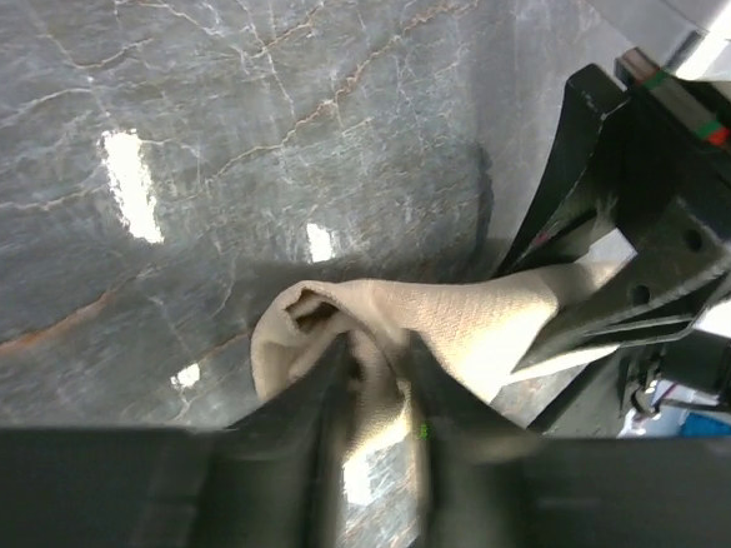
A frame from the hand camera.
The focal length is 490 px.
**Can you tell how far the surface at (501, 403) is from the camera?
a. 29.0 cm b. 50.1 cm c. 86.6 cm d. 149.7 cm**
a

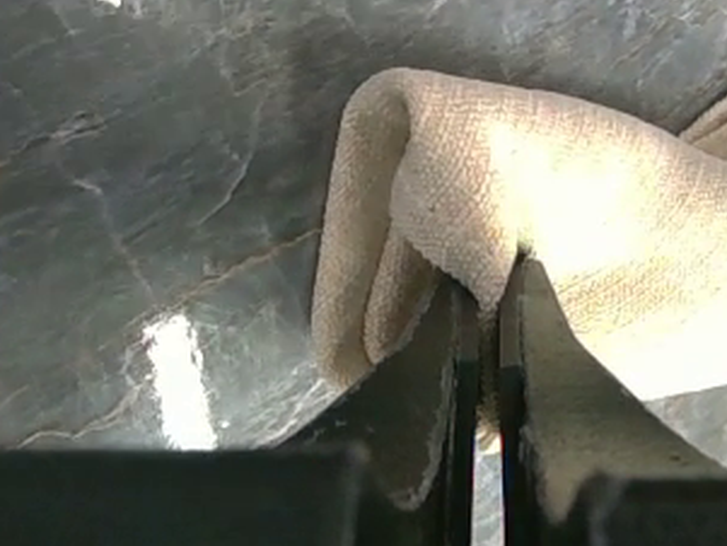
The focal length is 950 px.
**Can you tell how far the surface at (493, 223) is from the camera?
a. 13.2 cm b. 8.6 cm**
a

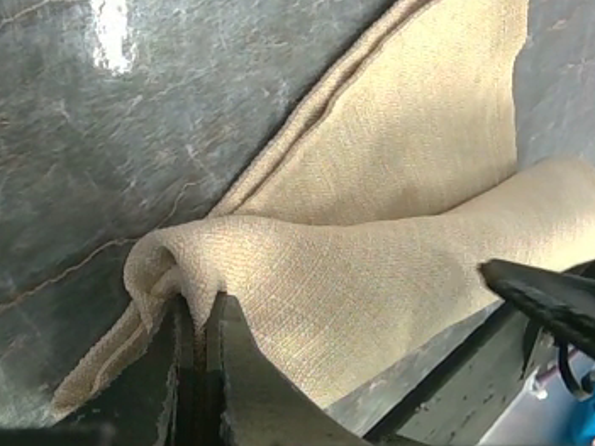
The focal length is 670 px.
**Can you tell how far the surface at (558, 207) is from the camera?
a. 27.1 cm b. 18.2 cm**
a

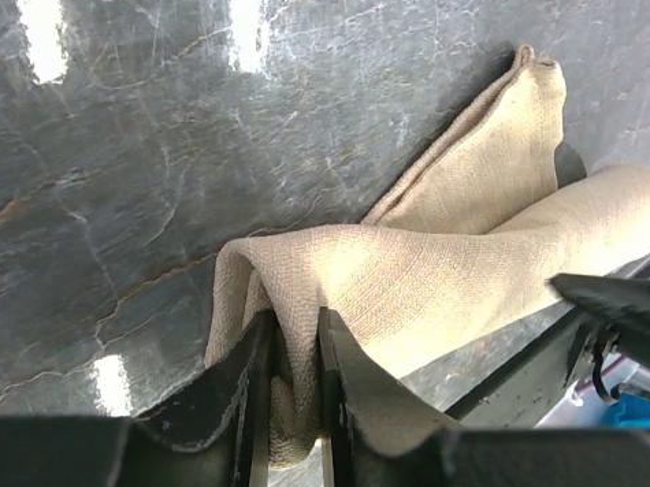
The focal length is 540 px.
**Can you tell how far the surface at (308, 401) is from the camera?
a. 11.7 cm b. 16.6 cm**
a

